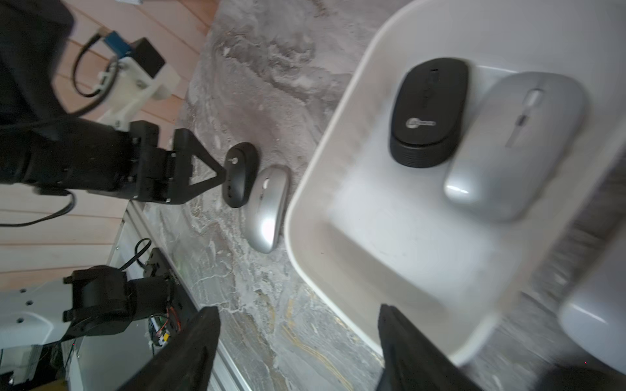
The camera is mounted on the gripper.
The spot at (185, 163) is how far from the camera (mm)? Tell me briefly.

Close to 194 millimeters.

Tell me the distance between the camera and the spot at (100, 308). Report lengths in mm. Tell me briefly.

296 millimeters.

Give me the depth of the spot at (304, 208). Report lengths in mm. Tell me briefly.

Approximately 222 millimeters.

